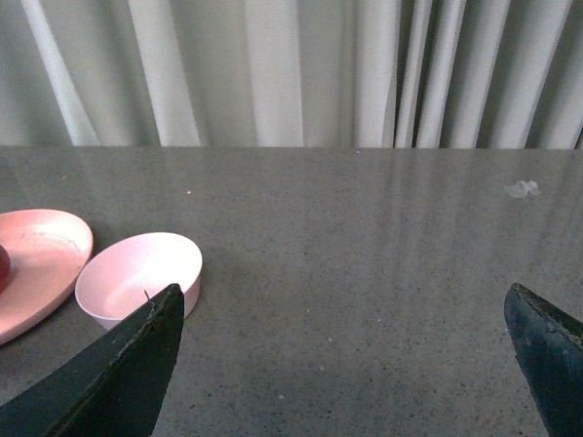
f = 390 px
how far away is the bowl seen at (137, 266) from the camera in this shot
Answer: approx. 0.426 meters
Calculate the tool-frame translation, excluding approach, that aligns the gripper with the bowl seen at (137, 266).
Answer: left: 0.201 meters; down: 0.200 meters
